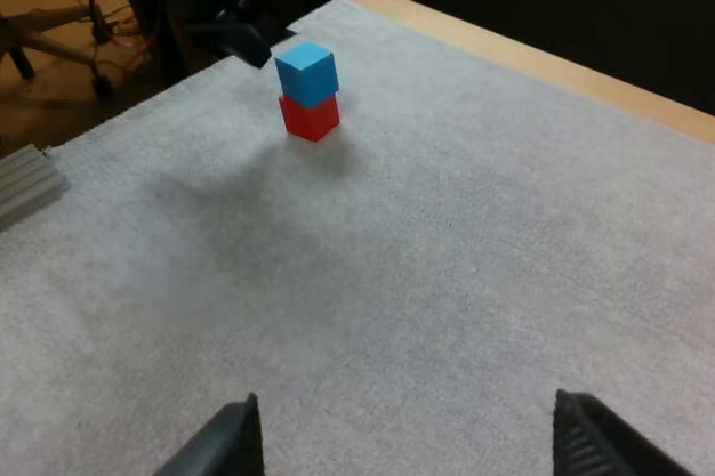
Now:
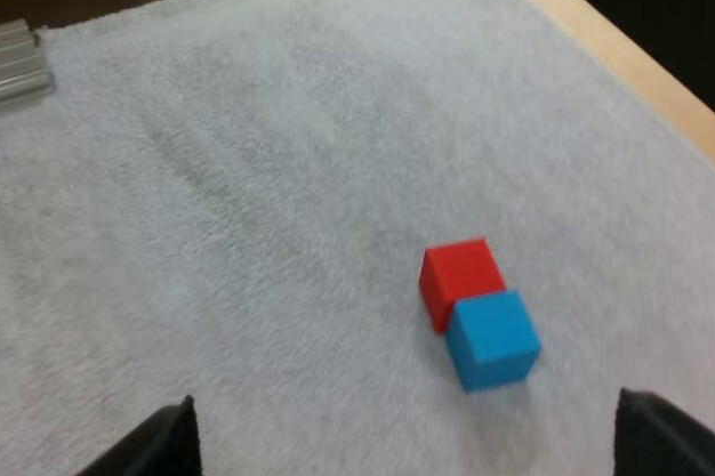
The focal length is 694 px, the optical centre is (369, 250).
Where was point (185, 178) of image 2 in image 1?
[189, 215]
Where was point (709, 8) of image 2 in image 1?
[559, 1]
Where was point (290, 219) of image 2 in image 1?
[280, 219]
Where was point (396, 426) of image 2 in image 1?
[402, 326]
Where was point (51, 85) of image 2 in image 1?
[66, 183]
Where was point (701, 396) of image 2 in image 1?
[625, 245]
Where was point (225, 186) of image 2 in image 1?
[223, 211]
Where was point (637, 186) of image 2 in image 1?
[538, 127]
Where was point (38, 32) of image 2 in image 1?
[45, 151]
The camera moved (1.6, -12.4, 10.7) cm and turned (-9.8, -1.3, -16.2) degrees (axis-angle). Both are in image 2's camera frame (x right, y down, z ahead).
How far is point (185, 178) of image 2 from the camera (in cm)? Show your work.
Same point in image 1: (189, 215)
Lens distortion: small
Without the rotation = (189, 215) rotated by (9.8, 1.3, 16.2) degrees = (235, 47)
Disparity in y = 47 - 178 = -131 px
Pixels from centre = 47 - 250 = -203 px
Depth = (focal length · move down - pixels from centre · move ahead) / disparity = (694 · (-12.4) - (-203) · 10.7) / (-131) = (-8605.6 - (-2172.1)) / (-131) = -6433.5 / (-131) = 49.1 cm
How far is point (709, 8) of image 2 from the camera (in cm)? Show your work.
Same point in image 1: (559, 1)
Lens distortion: small
Without the rotation = (559, 1) rotated by (9.8, 1.3, 16.2) degrees = (675, -71)
Disparity in y = -71 - 8 = -79 px
Pixels from centre = -71 - 250 = -321 px
Depth = (focal length · move down - pixels from centre · move ahead) / disparity = (694 · (-12.4) - (-321) · 10.7) / (-79) = (-8605.6 - (-3434.7)) / (-79) = -5170.9 / (-79) = 65.5 cm
